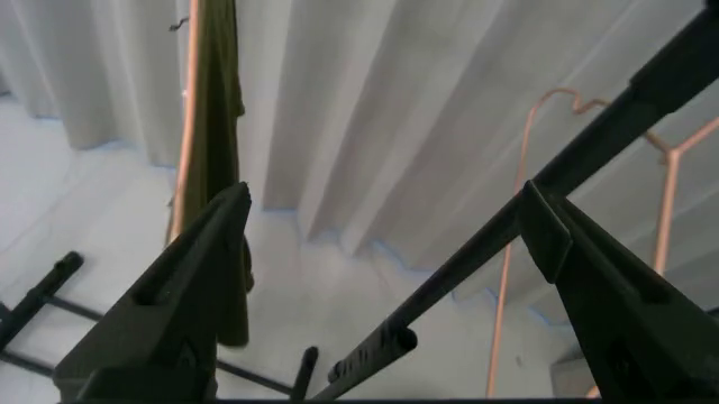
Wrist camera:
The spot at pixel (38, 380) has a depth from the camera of 0.827 m.
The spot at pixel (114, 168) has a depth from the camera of 1.196 m.
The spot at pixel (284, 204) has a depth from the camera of 1.242 m.
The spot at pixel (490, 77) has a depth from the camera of 0.762 m.
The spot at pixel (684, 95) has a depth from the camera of 0.144 m.
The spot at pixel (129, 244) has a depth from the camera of 1.070 m.
